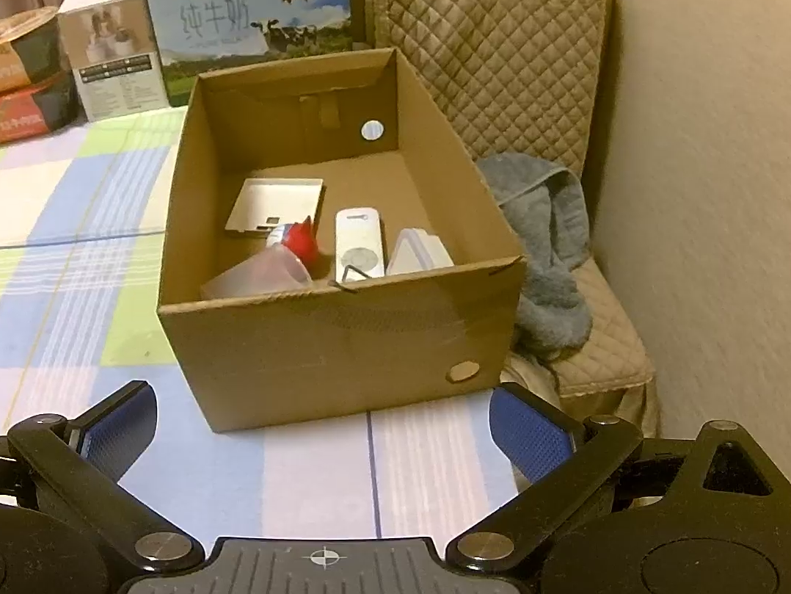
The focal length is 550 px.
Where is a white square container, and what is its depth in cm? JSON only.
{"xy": [421, 252], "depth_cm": 41.0}
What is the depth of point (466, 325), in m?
0.33
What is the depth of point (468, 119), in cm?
90.1
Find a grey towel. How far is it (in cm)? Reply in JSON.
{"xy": [546, 248], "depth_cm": 83.6}
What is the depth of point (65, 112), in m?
0.76
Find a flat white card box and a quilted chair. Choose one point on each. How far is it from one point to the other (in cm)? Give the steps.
Flat white card box: at (274, 205), depth ~ 56.5 cm
Quilted chair: at (494, 42), depth ~ 82.7 cm
Offset across the image ~ 44.6 cm
Depth offset = 82.7 - 56.5 = 26.2 cm
Straight-line distance = sqrt(offset across the image**2 + depth offset**2) = sqrt(44.6**2 + 26.2**2) = 51.7 cm
